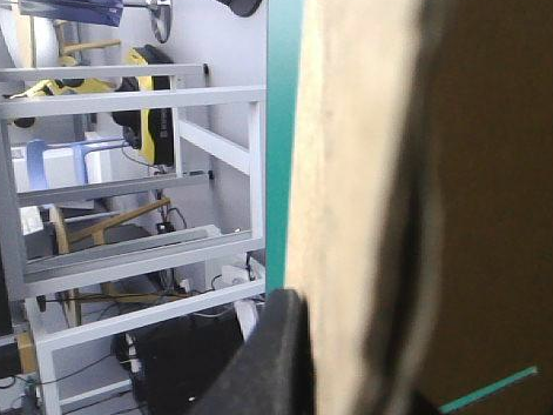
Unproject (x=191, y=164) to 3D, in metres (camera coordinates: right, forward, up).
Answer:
(-0.497, 3.436, 0.257)

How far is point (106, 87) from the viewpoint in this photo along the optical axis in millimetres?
3480

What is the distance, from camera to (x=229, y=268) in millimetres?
2826

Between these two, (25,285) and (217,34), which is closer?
(25,285)

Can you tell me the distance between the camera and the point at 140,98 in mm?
1909

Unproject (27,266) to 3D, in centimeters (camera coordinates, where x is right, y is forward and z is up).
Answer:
(-90.2, 218.5, -21.1)

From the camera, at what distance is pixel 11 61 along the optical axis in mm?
3665

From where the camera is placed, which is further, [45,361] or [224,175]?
[224,175]

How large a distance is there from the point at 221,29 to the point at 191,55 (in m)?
0.451

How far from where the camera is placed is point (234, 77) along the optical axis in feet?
9.210

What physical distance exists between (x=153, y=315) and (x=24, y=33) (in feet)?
7.142

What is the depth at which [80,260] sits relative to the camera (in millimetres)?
2316

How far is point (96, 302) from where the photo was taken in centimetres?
350.3

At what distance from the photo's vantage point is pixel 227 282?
2.789 metres

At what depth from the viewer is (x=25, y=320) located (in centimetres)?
218.1

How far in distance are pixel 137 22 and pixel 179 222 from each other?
1417 millimetres

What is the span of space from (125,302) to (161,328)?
1.124m

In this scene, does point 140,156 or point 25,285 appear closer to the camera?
point 25,285

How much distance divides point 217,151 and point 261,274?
63.7 centimetres

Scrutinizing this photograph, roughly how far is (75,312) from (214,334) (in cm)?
120.3

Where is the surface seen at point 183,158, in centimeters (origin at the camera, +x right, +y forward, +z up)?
(-53.9, 340.0, 28.9)
